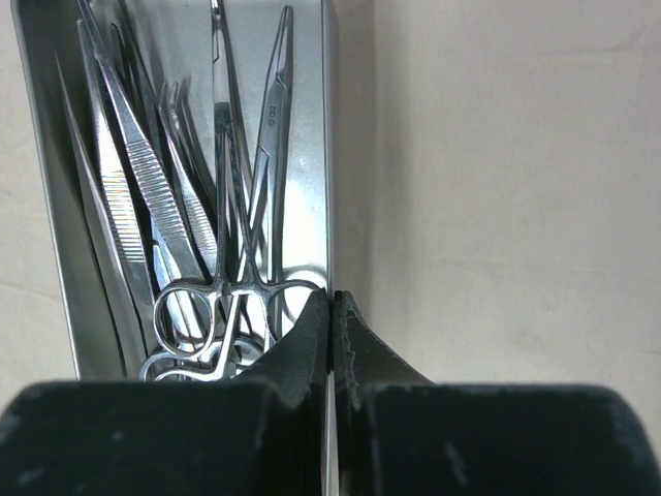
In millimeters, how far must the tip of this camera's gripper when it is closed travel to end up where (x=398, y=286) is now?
39

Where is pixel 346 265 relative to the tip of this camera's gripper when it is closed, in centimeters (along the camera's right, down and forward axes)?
(0.6, -1.1, 2.5)

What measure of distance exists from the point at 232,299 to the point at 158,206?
4.2cm

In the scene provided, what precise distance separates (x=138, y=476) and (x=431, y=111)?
0.15 m

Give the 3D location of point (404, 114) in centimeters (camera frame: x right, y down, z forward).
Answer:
(2.7, -4.8, 16.0)

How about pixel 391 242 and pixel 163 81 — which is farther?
pixel 391 242

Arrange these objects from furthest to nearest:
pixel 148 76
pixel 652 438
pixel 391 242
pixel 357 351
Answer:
1. pixel 652 438
2. pixel 391 242
3. pixel 148 76
4. pixel 357 351

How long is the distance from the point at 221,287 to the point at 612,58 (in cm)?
16.3

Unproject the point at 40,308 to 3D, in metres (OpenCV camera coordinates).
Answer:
(-0.114, 0.024, 0.176)

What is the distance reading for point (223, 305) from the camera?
0.17 m

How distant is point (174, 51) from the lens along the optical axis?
0.484 ft

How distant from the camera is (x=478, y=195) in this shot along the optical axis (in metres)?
0.17

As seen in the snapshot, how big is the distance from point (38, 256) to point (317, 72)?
0.12 m

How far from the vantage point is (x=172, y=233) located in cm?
16.0

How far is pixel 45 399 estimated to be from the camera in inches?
1.32

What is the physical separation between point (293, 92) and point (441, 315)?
103 mm

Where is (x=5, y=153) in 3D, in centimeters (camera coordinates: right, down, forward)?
(-11.6, -3.4, 15.9)

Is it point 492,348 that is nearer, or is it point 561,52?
point 561,52

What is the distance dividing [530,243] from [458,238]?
0.096 ft

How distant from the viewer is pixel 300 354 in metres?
0.09

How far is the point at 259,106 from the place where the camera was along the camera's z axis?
15.1 cm

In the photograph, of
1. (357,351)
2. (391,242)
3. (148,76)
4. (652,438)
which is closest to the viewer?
(357,351)

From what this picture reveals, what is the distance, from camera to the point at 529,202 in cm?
17.0

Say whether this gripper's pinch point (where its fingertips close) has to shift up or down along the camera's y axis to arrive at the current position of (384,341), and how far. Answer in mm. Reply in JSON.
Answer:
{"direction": "down", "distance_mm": 21}

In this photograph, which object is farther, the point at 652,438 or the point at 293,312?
the point at 652,438

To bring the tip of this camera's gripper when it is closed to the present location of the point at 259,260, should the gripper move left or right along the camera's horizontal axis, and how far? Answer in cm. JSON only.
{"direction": "left", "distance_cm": 2.6}

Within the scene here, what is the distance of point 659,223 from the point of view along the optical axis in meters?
0.17
